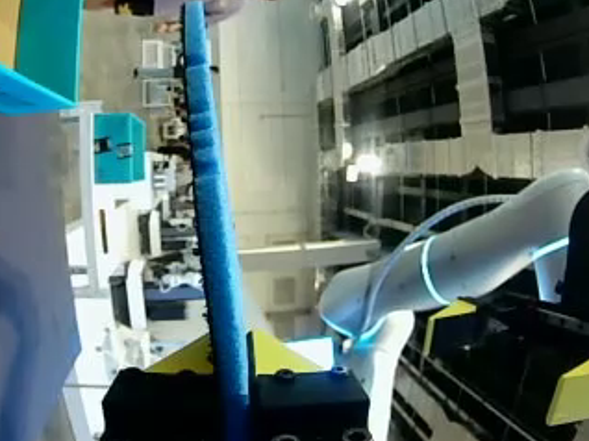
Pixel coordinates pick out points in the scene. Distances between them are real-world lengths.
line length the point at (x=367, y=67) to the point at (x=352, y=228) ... 11.2 feet
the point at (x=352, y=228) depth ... 27.8 feet
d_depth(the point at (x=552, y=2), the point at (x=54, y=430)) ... 5.9 feet
